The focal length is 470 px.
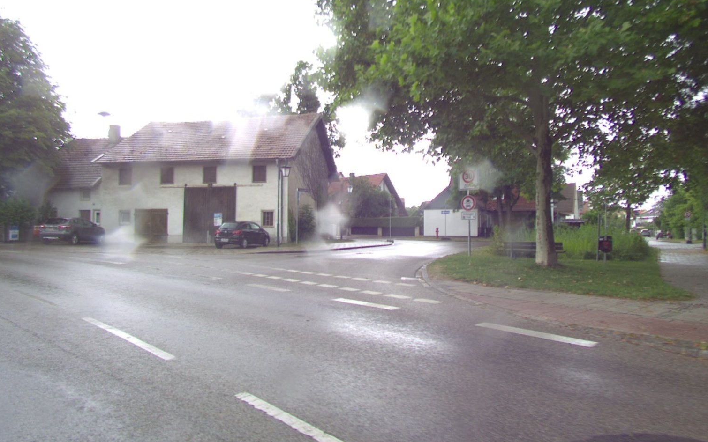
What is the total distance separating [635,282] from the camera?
33.5ft

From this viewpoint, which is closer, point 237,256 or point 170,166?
point 237,256

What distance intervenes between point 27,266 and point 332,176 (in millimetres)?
25745

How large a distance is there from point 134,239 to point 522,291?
2806 centimetres

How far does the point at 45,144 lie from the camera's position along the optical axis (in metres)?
28.6

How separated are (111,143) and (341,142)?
1846 centimetres

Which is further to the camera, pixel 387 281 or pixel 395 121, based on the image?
pixel 395 121

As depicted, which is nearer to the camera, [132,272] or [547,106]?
[547,106]

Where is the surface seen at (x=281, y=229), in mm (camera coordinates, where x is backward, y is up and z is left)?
(-28772, -494, 4479)

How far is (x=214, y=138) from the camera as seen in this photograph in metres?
32.5

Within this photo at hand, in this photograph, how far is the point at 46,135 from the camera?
1137 inches

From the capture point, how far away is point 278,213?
28.9 m

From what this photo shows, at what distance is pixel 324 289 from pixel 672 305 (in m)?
6.09

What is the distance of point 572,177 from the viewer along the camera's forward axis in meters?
16.7

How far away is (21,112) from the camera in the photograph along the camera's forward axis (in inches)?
1088

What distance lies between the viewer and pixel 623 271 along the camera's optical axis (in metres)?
12.4

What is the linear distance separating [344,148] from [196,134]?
14.6 meters

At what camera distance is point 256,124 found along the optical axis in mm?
33936

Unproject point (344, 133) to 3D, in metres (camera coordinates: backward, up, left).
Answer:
(-42.27, 7.73, 0.83)

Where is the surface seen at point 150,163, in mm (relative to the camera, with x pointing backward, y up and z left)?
(-29805, 3616, 13030)

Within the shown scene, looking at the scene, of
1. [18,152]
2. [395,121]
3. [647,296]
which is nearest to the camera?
[647,296]

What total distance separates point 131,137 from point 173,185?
733cm

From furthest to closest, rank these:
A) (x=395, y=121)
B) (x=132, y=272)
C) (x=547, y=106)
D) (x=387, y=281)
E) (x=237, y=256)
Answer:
(x=237, y=256)
(x=395, y=121)
(x=132, y=272)
(x=547, y=106)
(x=387, y=281)
